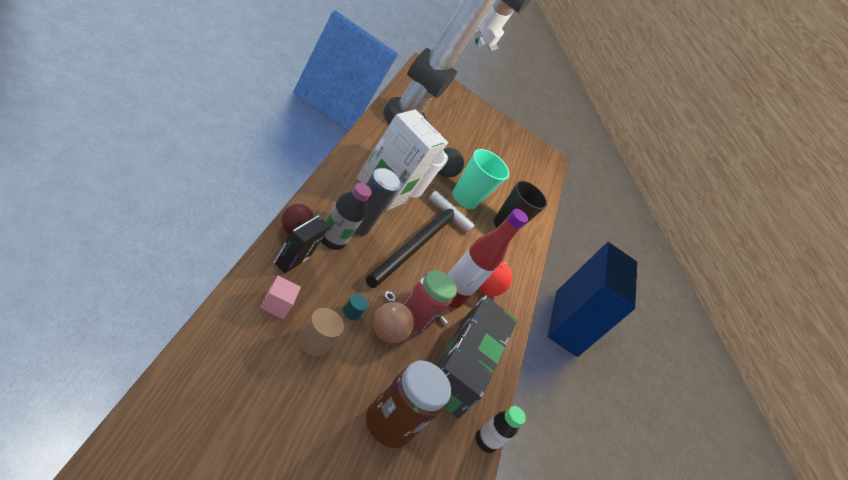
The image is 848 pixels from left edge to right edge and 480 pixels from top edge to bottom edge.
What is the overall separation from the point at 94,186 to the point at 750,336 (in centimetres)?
284.3

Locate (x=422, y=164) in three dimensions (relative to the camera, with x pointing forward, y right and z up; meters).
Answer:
(1.297, -0.003, 0.143)

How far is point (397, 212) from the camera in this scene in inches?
54.22

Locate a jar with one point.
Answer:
[430,298]

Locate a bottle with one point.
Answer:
(484, 258)

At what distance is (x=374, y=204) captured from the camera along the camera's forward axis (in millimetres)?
1212

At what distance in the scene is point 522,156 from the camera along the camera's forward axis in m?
1.800

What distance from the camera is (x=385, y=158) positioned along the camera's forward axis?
4.341 feet

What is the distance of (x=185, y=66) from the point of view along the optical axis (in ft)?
8.622

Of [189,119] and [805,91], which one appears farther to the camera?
[805,91]

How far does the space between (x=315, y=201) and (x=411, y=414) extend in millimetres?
492

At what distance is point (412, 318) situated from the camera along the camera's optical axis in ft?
3.667

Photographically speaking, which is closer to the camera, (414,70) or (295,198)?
(295,198)

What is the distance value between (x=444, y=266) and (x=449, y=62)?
45.4cm

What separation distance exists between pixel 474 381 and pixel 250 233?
1.352m

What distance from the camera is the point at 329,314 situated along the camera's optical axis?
3.409 ft

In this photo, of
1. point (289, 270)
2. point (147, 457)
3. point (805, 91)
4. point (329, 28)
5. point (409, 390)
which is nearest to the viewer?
point (147, 457)

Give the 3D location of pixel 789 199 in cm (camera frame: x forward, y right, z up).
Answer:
(318.6, 169.9, 18.8)

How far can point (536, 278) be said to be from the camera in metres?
1.472
